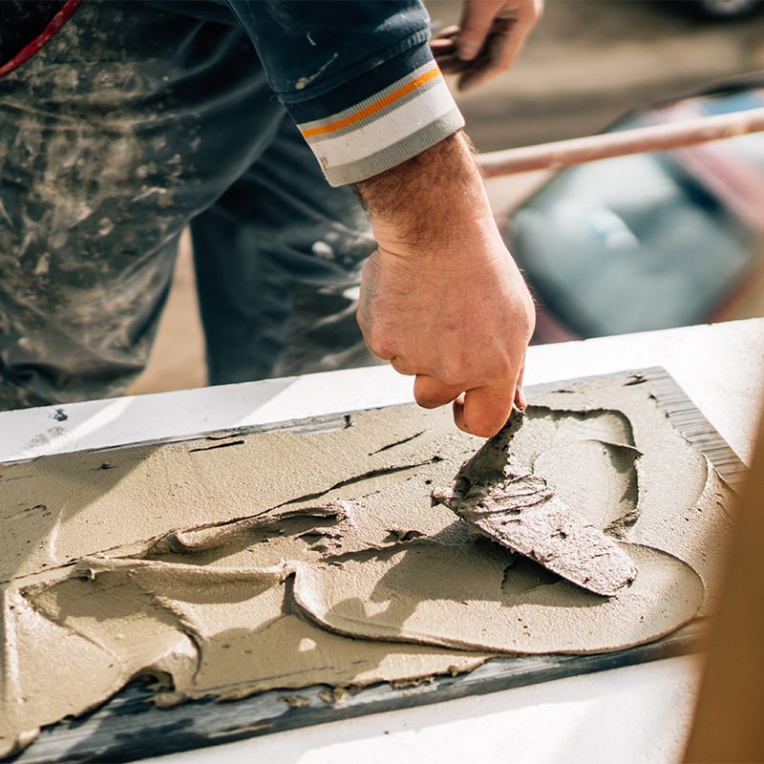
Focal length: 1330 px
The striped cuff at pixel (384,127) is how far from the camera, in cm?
Looks like 81.5 centimeters.
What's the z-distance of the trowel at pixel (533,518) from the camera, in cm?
About 93.9 centimeters.
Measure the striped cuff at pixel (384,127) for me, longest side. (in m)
Somewhere around 0.091 meters.
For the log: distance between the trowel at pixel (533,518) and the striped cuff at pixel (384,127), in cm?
Looks like 30.0 centimeters.
